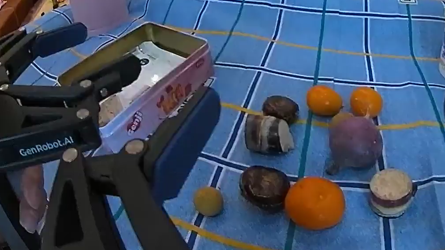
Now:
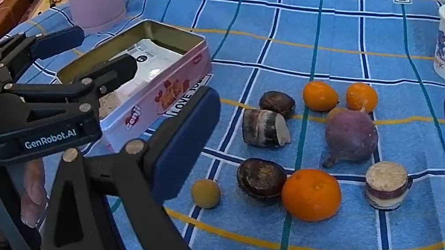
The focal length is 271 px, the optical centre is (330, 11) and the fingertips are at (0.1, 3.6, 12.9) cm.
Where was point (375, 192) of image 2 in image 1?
[380, 200]
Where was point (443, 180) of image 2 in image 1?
out of view
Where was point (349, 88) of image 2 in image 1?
[353, 93]
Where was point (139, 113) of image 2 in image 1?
[140, 119]
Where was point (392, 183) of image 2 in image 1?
[396, 192]
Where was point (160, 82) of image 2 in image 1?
[162, 87]
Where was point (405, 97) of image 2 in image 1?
[411, 101]
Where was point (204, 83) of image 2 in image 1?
[206, 86]
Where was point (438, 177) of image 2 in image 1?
[443, 183]
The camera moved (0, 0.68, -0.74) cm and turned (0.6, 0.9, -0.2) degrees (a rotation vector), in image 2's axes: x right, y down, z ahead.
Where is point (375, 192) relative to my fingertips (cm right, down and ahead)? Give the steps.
Match in image 1: (380, 200)
Lens distortion: too large to triangulate
Depth ≈ 17.9 cm
Right of the camera ≈ 3.6 cm
Down from the camera ≈ 14.4 cm
Offset = (right, down, depth) − fingertips = (3.6, 14.4, 17.9) − (0.1, 3.6, 12.9) = (3.5, 10.8, 5.0) cm
Between the fingers? no
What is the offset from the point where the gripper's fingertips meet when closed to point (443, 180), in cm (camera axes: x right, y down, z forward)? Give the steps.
Match in image 1: out of view, so can't triangulate
Depth ≈ 19.7 cm
Right of the camera ≈ 10.3 cm
Down from the camera ≈ 15.5 cm
Offset = (right, down, depth) − fingertips = (10.3, 15.5, 19.7) − (0.1, 3.6, 12.9) = (10.2, 11.9, 6.8) cm
Between the fingers? no
